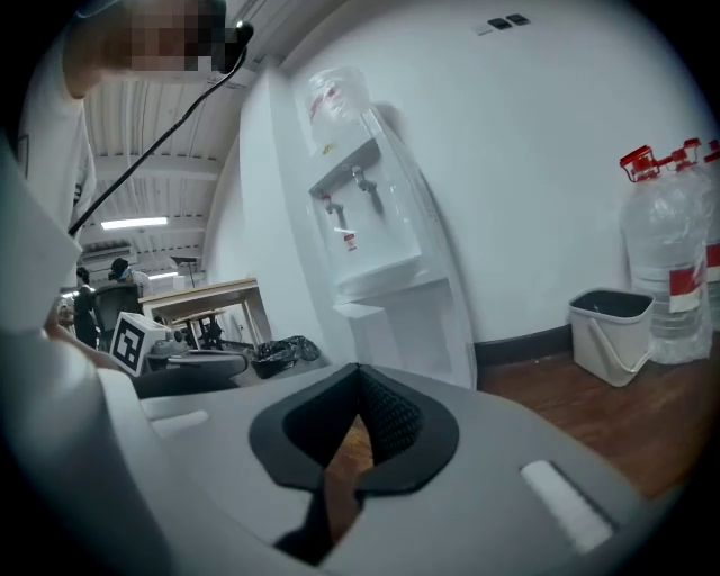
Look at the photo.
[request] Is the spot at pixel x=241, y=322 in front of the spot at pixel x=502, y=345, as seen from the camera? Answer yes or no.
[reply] no
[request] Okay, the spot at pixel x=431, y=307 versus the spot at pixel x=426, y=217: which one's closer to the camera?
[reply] the spot at pixel x=426, y=217
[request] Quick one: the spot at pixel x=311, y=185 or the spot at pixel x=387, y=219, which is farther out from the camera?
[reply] the spot at pixel x=311, y=185
